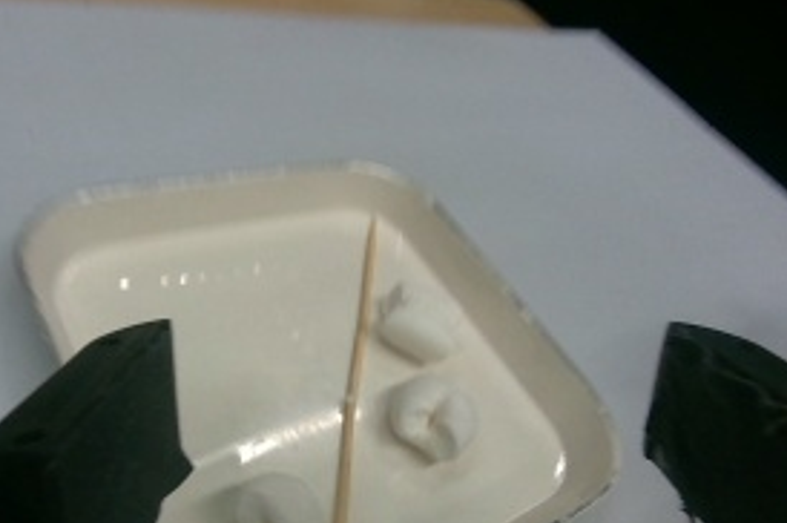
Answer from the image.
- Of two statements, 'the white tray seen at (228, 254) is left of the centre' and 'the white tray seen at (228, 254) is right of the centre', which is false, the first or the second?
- the second
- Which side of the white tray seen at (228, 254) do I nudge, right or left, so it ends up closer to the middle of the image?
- left
